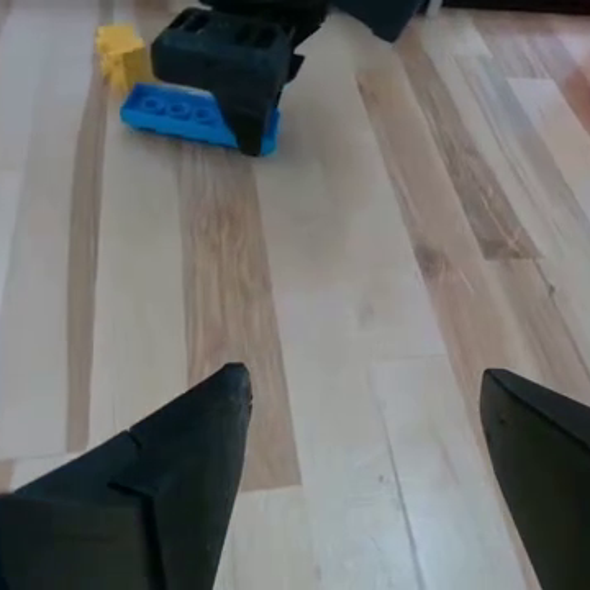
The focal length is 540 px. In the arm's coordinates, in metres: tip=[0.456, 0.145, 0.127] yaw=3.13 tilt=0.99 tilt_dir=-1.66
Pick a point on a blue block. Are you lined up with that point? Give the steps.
Blue block: pixel (169, 112)
Going straight down, the gripper lands at: (301, 535)
Offset right in the picture ≈ -0.090 m
Offset up in the picture ≈ 0.237 m
Picture right, in the arm's axes = (cos(yaw), sin(yaw)) = (cos(3.13), sin(3.13)) = (-1.000, 0.012)
Picture up, in the arm's axes = (-sin(yaw), cos(yaw)) = (-0.012, -1.000)
Move = offset right · picture right + offset up · picture up = -0.090 · (-1.000, 0.012) + 0.237 · (-0.012, -1.000) = (0.087, -0.238) m
Goal = tip + move = (0.456, 0.145) + (0.087, -0.238) = (0.543, -0.093) m
Distance to move = √(0.087² + (-0.238)²) = 0.253 m
Lined up (within 0.02 m)? 0.253 ≥ 0.02, so no
